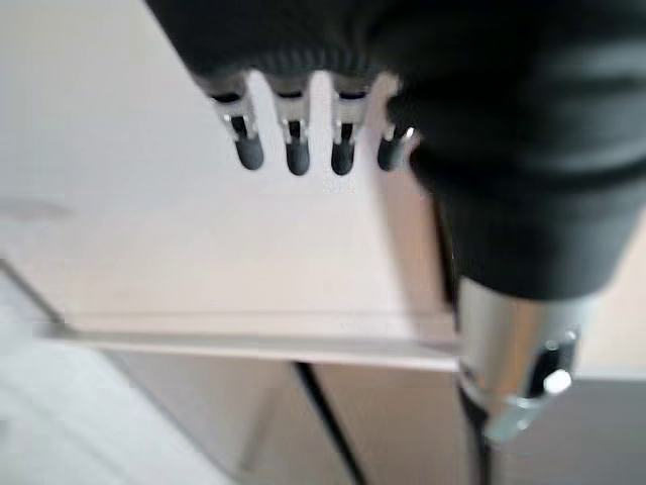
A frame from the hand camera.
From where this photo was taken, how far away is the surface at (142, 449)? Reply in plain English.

Roughly 34.7 inches.

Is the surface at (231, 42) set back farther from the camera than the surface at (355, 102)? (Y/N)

N

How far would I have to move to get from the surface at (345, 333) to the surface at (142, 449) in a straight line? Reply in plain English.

It comes to 32.2 inches.

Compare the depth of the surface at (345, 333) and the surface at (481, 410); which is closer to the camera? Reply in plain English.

the surface at (481, 410)

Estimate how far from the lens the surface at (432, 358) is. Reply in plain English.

Approximately 15.0 inches.

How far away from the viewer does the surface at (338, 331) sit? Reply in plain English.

Close to 17.5 inches.

